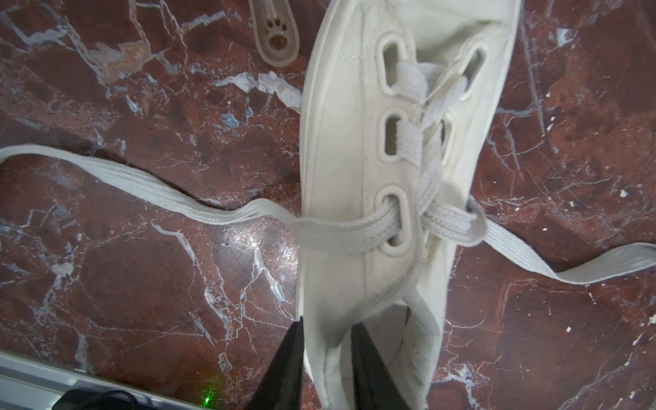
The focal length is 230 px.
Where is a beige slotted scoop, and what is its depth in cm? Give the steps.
Location: (274, 23)
Edge pixels: (254, 35), (297, 28)
Apparent size = sqrt((297 - 254)^2 + (35 - 28)^2) = 44 px
Real size ≈ 2.2 cm
Depth = focal length * real size / apparent size = 230 * 2.2 / 44 = 11.5 cm
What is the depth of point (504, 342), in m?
0.200
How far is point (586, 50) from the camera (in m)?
0.153
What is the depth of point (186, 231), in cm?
15.7
